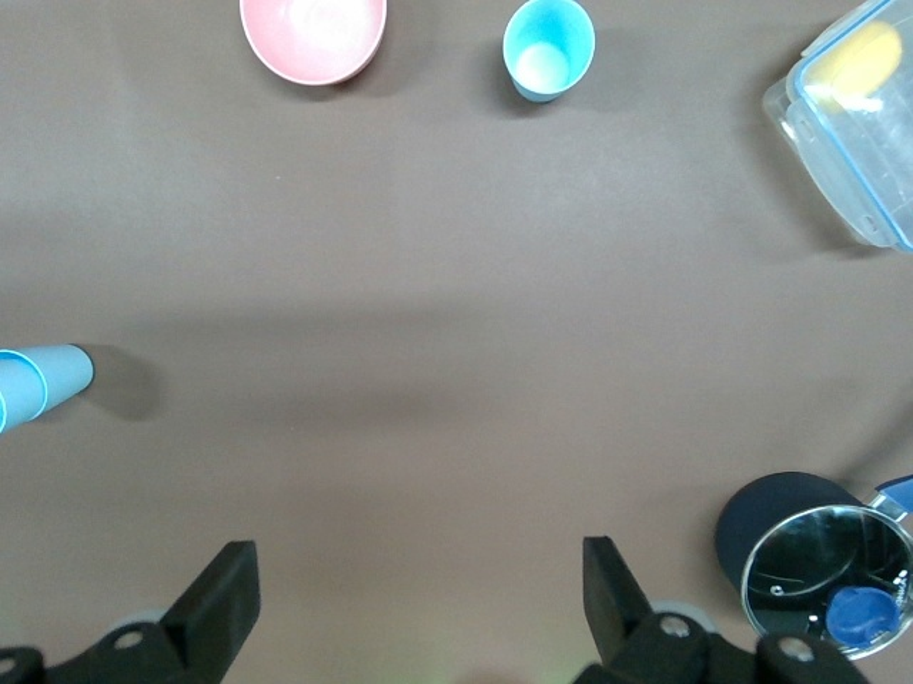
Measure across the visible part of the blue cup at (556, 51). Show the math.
True size ≈ 8.0 cm
Edges: (504, 51), (594, 51)
Size in pixels = 594 - 504 = 90 px
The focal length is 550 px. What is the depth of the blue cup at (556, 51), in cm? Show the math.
Depth = focal length × true size / size in pixels = 550 × 8.0 / 90 = 48.9 cm
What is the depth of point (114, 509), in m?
0.67
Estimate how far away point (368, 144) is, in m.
0.56
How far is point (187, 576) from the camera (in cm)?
67.6
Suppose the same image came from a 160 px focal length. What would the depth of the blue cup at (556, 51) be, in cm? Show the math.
Depth = focal length × true size / size in pixels = 160 × 8.0 / 90 = 14.2 cm
